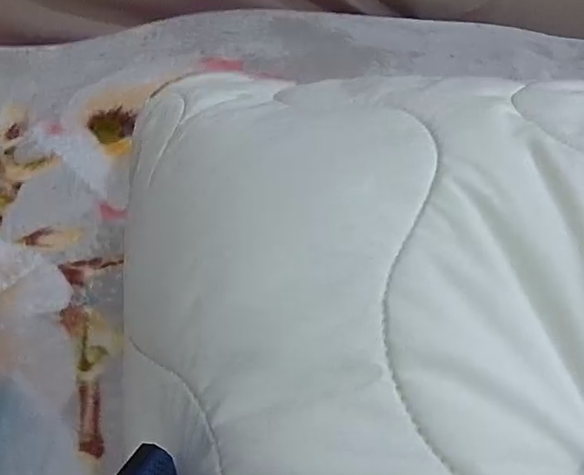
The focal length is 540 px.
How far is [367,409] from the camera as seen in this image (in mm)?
99

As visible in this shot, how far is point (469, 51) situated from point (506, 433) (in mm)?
474

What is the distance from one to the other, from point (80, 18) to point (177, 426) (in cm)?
48.1

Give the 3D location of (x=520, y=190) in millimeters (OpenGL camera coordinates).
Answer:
(57, 13, -127)

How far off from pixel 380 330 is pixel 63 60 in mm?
444

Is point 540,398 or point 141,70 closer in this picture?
point 540,398

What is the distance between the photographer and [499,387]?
100 mm

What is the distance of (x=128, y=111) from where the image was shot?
35.7 cm

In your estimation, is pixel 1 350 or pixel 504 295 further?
pixel 1 350

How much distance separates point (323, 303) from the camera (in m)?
0.115

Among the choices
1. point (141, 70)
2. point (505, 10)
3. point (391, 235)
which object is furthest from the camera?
point (505, 10)

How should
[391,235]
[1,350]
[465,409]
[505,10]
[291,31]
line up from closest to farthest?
[465,409], [391,235], [1,350], [291,31], [505,10]

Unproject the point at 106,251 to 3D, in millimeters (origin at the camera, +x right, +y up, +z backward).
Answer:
(-104, -6, -290)

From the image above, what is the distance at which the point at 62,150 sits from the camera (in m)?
0.338

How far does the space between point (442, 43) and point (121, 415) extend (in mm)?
444

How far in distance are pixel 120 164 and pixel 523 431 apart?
0.974 ft

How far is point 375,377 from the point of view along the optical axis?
0.103 metres

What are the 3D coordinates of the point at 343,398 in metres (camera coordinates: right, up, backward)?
(0.010, -0.031, -0.101)

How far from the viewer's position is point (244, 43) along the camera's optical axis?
0.443 meters

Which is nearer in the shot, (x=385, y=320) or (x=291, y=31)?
(x=385, y=320)

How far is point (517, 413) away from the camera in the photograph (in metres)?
0.096

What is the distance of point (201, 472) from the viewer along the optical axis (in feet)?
0.345

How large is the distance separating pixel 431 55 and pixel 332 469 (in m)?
0.448
